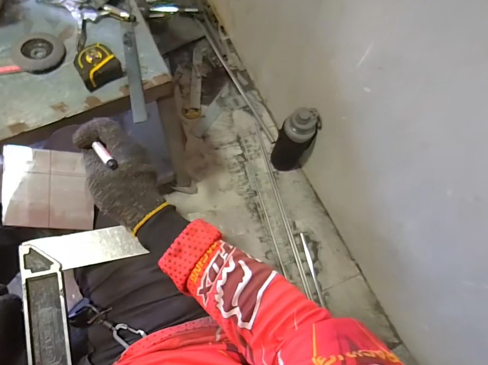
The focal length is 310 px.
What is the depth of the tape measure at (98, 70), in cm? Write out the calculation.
Edges: (87, 45), (106, 84)
Real size: about 7.8 cm
Size in pixels = sqrt((106 - 87)^2 + (84 - 45)^2) = 43 px
Distance = focal length * real size / size in pixels = 310 * 7.8 / 43 = 56.2 cm
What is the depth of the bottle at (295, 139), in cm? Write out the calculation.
Edges: (311, 107), (278, 170)
Real size: about 22.7 cm
Size in pixels = sqrt((311 - 278)^2 + (170 - 107)^2) = 71 px
Distance = focal length * real size / size in pixels = 310 * 22.7 / 71 = 99.1 cm
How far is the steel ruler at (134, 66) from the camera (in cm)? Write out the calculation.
Edges: (125, 21), (140, 122)
Real size: about 19.2 cm
Size in pixels = sqrt((140 - 125)^2 + (122 - 21)^2) = 102 px
Distance = focal length * real size / size in pixels = 310 * 19.2 / 102 = 58.4 cm
